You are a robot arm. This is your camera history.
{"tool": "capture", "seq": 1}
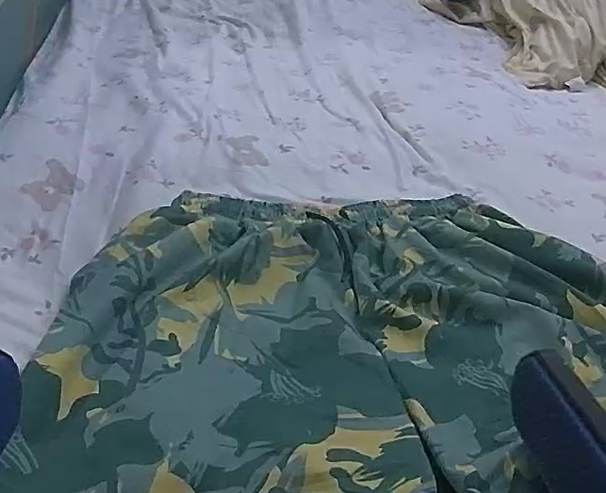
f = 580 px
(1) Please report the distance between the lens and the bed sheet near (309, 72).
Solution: Depth: 85.2 cm.
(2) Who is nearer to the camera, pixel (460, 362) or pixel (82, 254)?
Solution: Pixel (460, 362) is the nearer one.
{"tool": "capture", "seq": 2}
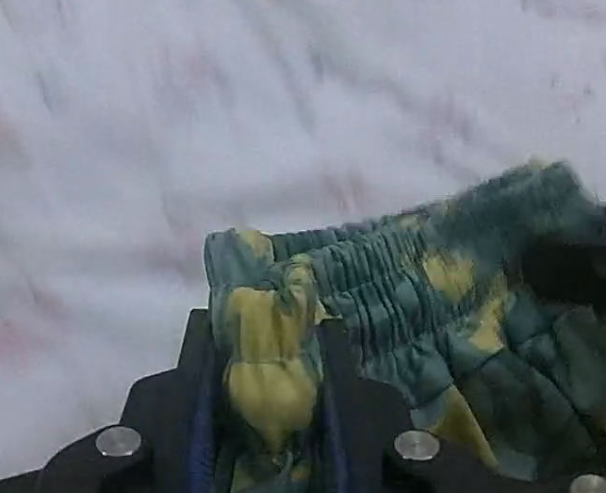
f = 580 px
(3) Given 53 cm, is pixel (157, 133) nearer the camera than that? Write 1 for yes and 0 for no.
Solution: 1
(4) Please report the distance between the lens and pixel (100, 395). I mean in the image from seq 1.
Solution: I'd estimate 33.8 cm.
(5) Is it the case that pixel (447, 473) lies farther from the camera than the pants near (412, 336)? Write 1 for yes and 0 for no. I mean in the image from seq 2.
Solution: 0
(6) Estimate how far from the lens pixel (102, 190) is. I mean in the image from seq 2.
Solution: 25.8 cm.
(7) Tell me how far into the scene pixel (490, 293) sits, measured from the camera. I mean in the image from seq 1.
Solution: I'd estimate 47.1 cm.
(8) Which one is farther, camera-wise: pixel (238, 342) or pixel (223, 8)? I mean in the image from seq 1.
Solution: Pixel (223, 8) is the farther one.
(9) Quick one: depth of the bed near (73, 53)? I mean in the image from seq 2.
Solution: Looks like 29.1 cm.
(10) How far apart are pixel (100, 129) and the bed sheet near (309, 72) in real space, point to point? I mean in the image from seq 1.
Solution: roughly 36.1 cm
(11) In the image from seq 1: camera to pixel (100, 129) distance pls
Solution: The depth is 61.7 cm.
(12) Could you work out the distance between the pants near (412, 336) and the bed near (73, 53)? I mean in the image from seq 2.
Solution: Somewhere around 24.8 cm.
